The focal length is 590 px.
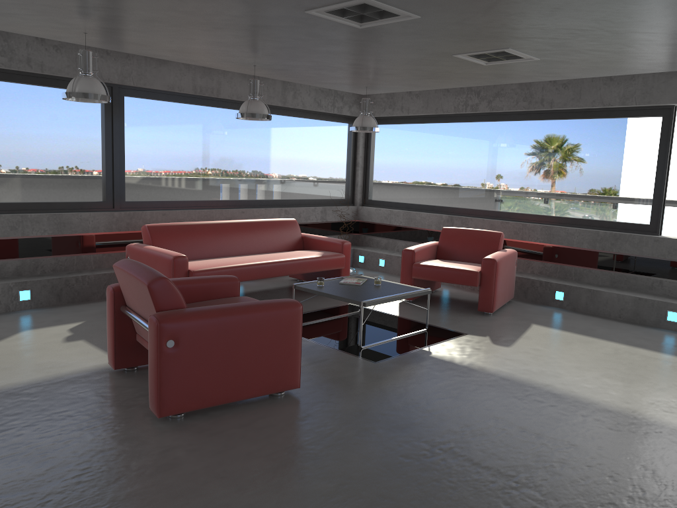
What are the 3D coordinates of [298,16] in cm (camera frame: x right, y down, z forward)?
(-28, -168, 415)

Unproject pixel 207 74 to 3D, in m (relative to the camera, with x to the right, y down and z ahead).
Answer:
(-1.71, -2.34, 7.63)

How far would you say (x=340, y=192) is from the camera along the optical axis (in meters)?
9.90

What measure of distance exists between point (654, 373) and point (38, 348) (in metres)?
5.17

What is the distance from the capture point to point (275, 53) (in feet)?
18.3

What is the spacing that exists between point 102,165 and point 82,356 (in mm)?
3007

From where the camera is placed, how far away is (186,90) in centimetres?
746

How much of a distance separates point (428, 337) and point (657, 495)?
9.38 ft

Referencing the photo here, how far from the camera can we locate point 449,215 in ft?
28.9

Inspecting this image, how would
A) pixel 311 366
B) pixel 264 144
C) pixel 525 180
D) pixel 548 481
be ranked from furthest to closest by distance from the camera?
pixel 264 144, pixel 525 180, pixel 311 366, pixel 548 481

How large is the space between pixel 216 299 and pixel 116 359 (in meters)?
0.86

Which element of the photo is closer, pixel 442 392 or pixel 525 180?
pixel 442 392

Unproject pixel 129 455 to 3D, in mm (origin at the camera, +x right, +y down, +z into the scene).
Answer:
(-1139, 1096, 3191)

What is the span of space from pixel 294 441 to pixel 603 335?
3.99 metres

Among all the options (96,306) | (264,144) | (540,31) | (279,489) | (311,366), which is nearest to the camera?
(279,489)

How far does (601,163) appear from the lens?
733cm

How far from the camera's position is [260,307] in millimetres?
3889

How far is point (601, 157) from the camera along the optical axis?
24.0 ft

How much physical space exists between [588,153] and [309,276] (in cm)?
395

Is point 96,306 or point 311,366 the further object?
point 96,306

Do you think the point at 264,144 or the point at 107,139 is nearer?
the point at 107,139

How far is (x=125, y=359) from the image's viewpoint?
439 cm

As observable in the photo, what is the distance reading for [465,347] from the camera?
5.43m
